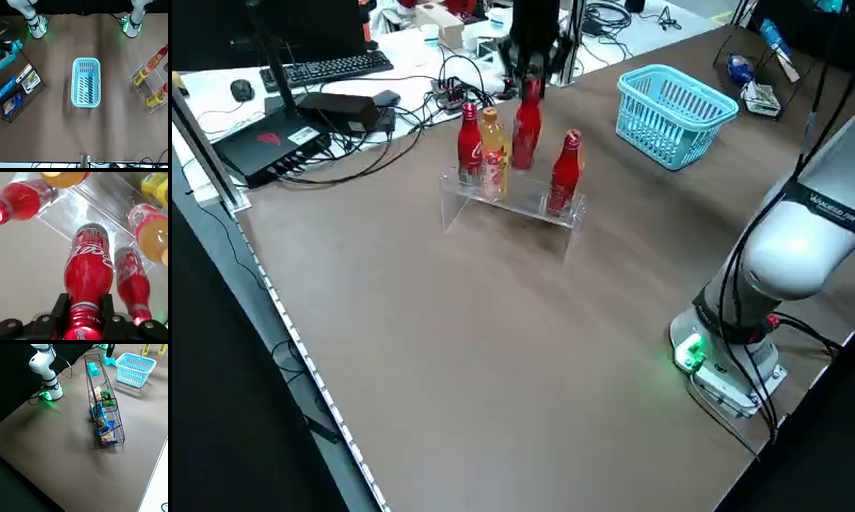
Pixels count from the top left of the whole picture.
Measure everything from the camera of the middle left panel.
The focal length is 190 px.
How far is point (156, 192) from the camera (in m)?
0.343
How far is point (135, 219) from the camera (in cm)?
37.9
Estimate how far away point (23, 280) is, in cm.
61.1
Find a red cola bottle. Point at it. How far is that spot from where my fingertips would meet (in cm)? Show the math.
Where the fingertips would meet: pixel (86, 303), depth ≈ 15.6 cm
Red cola bottle: pixel (89, 275), depth ≈ 16.6 cm
Forward = object depth − fingertip depth = 16.6 − 15.6 = 1.0 cm
Right of the fingertips ≈ 0.2 cm
Down from the fingertips ≈ -2.1 cm
Total distance = √(forward² + right² + down²) = √(1.0² + 0.2² + (-2.1)²) = 2.3 cm
